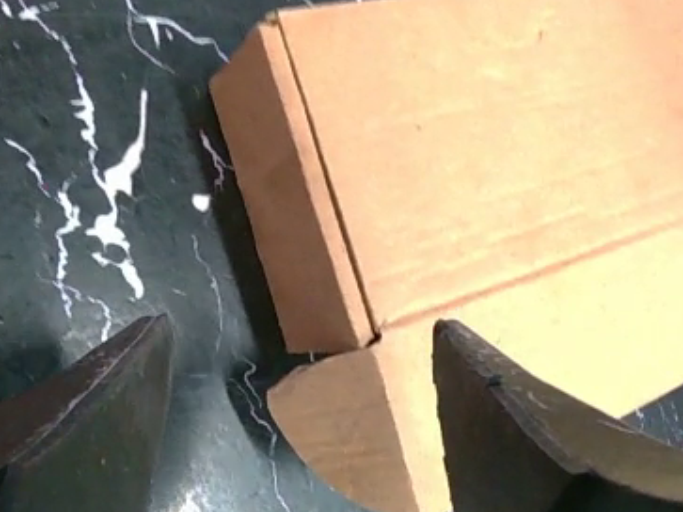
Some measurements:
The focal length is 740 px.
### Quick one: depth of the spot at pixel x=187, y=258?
About 227mm.

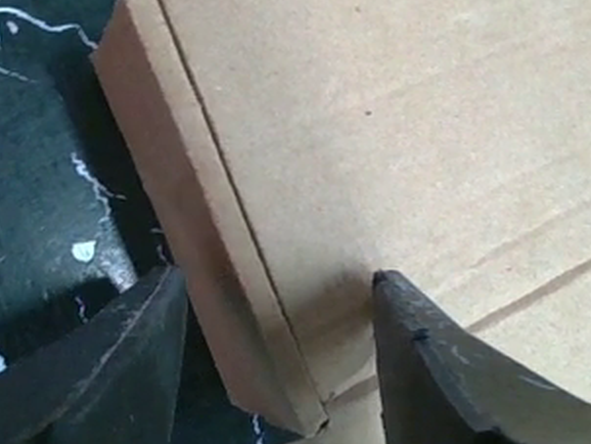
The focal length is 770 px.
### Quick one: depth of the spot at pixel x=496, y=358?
About 98mm.

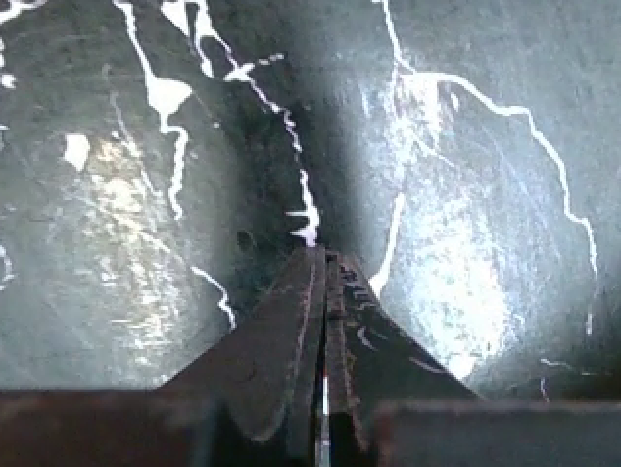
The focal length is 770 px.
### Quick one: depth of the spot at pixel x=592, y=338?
About 163mm.

